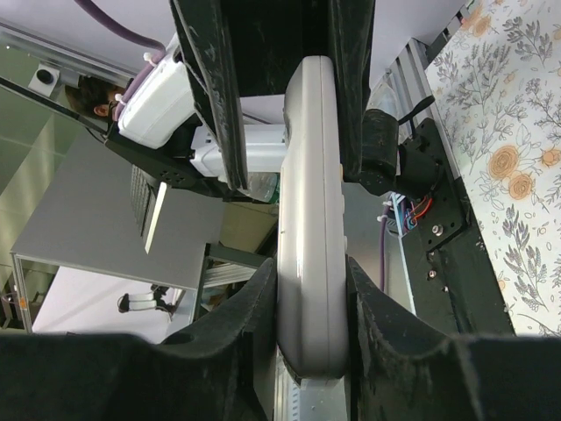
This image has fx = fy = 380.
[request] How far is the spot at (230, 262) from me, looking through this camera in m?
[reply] 2.31 meters
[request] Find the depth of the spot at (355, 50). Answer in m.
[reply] 0.15 meters
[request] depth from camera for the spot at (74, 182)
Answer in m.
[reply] 2.31 meters
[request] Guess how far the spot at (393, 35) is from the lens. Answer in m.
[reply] 0.66 meters
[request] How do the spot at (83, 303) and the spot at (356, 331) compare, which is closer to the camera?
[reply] The spot at (356, 331)
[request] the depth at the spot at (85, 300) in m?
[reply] 2.74 meters
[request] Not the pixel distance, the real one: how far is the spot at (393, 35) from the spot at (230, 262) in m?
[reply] 1.83 meters
